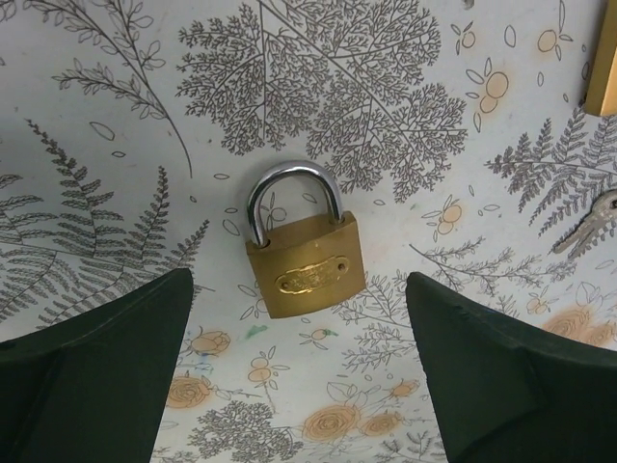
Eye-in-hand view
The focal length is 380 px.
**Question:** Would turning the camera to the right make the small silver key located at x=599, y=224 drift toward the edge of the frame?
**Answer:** no

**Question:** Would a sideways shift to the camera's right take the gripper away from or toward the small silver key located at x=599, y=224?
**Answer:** toward

